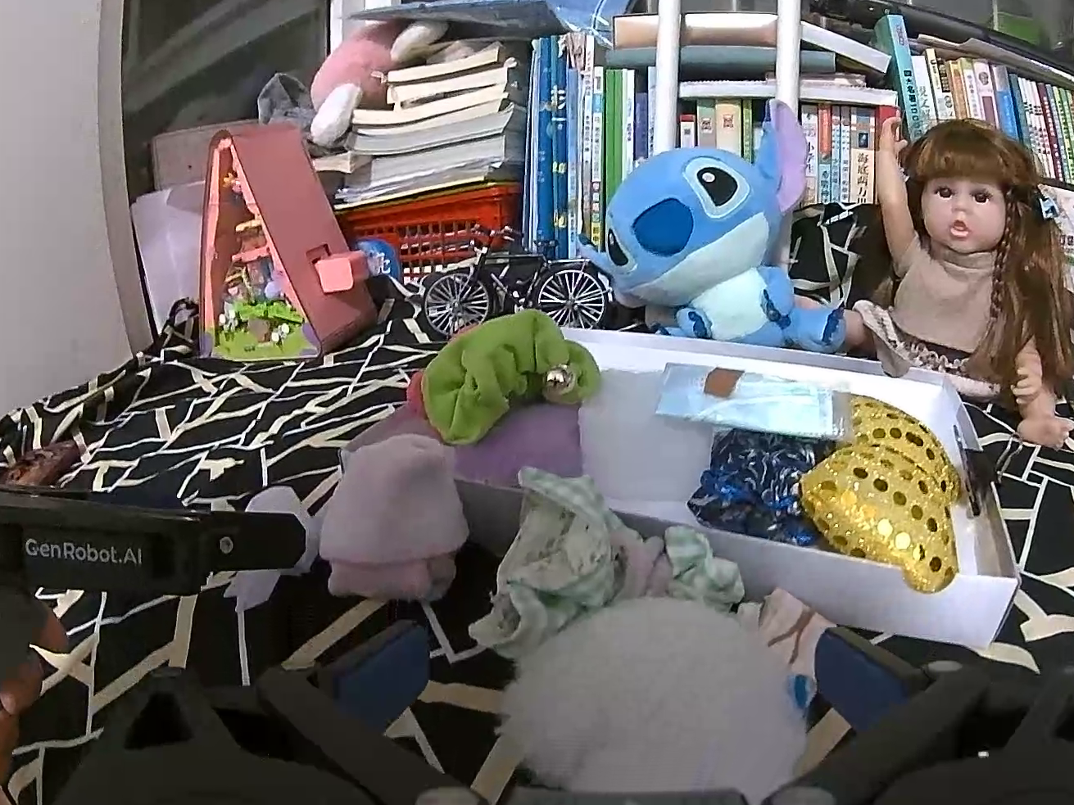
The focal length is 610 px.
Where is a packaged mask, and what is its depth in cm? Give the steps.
Position in the image: (749, 401)
Edge pixels: (660, 391), (850, 414)
Apparent span = sqrt((850 - 660)**2 + (414 - 391)**2) = 191 px
Physical span ~ 8.3 cm
Depth = focal length * physical span / apparent span = 610 * 8.3 / 191 = 26.5 cm
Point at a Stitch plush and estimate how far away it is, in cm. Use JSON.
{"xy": [701, 230], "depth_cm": 41.3}
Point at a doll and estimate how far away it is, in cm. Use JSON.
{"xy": [962, 270], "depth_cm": 38.3}
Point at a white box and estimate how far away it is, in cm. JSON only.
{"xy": [881, 599], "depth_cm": 20.5}
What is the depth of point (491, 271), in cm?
54.2
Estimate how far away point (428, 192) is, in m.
0.54
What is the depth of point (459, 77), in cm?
51.6
